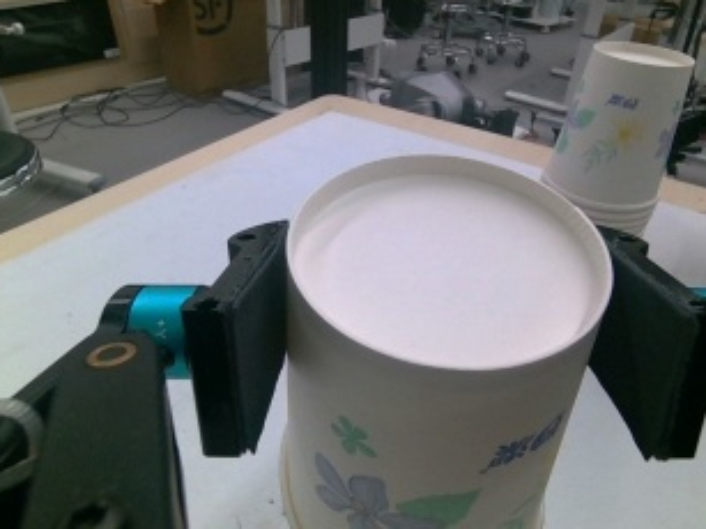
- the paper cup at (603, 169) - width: 5.8 centimeters
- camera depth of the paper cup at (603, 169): 28.2 centimeters
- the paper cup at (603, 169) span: 9.8 centimeters
